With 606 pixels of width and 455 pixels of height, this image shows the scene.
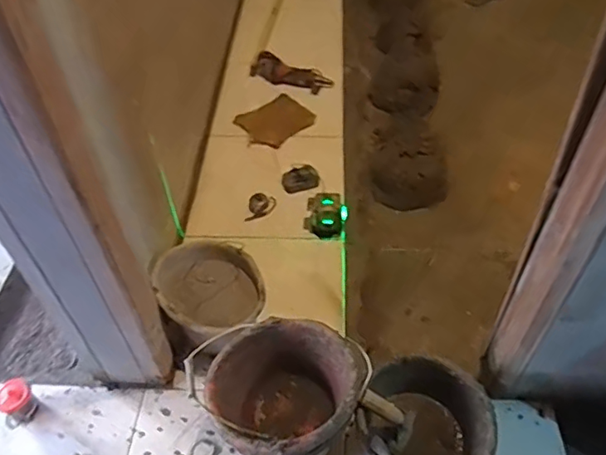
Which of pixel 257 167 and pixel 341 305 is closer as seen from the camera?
pixel 341 305

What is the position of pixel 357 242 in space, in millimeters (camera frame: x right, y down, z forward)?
(170, 48, 1687)

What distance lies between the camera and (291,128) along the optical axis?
2.018m

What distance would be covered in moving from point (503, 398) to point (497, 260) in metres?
0.446

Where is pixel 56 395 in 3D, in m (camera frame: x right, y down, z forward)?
(-0.625, 0.426, 1.371)

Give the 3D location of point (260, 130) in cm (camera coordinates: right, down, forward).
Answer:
(-15.9, -35.9, 199.9)

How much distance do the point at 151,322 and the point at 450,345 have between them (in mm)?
782

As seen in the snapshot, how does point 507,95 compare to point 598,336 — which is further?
point 507,95

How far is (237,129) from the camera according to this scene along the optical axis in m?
2.068

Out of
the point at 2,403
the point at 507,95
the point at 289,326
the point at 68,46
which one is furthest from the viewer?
the point at 507,95

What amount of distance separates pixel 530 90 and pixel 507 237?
1026 millimetres

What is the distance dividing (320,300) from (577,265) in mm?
777

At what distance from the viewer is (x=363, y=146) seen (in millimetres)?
1963

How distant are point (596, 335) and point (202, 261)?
89.5 cm

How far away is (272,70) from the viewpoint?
7.371ft

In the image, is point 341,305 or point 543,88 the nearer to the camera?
point 341,305

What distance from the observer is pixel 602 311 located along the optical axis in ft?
3.380

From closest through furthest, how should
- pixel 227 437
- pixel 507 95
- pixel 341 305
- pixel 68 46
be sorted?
pixel 68 46 < pixel 227 437 < pixel 341 305 < pixel 507 95

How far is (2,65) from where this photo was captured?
702 mm

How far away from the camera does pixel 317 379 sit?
4.056ft

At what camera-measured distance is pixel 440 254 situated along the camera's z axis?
5.459 ft

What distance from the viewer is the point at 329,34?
8.332 feet

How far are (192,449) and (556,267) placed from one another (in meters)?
0.897
